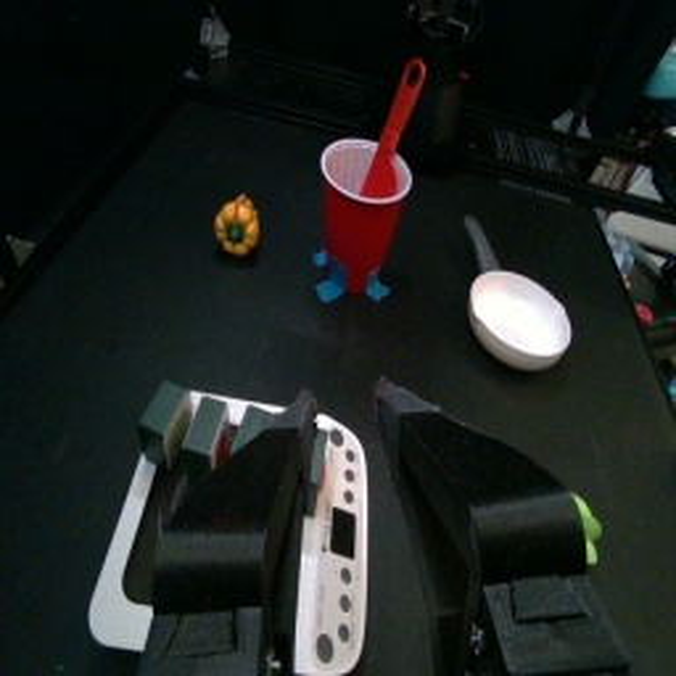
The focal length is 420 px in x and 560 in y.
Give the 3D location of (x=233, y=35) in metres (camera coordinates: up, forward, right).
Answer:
(0.445, 0.798, -0.205)

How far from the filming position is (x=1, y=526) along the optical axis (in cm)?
28.6

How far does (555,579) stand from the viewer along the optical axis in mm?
71

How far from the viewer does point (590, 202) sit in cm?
66.9

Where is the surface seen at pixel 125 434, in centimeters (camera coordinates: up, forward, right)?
(-5.7, 33.7, -17.5)

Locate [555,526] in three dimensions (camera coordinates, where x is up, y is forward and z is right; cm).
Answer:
(-2.4, 7.2, 3.8)

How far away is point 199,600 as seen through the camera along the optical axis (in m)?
0.069

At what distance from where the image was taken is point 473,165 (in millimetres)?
668

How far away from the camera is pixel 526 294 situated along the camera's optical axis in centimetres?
47.5

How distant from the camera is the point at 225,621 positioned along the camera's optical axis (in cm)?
6.9

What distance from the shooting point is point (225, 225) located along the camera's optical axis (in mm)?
460

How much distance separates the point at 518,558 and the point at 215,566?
2.04 inches

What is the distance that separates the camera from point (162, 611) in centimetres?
6.9

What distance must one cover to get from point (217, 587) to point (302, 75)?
32.85 inches
